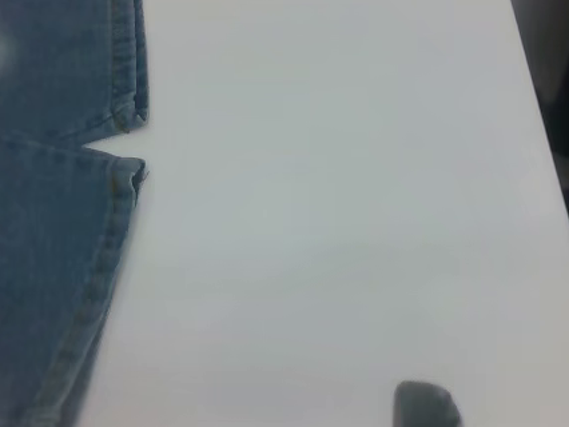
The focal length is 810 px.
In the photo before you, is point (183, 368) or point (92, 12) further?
point (92, 12)

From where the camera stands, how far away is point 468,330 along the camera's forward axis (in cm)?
43.1

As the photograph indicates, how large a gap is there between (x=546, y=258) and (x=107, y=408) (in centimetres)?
25.0

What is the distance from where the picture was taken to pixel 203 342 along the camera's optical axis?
432 mm

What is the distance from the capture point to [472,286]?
445 millimetres

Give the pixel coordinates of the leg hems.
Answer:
[103,279]

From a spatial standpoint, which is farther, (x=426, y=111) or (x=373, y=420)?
(x=426, y=111)

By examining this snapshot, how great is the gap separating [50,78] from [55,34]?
0.132ft

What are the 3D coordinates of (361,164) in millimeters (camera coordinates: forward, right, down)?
(492, 47, -30)

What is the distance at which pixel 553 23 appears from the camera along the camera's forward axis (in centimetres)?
102.5

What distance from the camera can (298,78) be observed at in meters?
0.53

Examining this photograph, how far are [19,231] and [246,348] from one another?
15.5 centimetres

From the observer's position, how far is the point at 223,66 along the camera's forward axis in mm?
540

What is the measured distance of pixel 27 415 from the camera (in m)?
0.41

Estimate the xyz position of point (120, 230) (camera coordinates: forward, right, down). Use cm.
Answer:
(47.2, -9.5, 1.0)

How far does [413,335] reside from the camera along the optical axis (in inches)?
16.93

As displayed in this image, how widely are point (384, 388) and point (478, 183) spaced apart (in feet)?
0.46
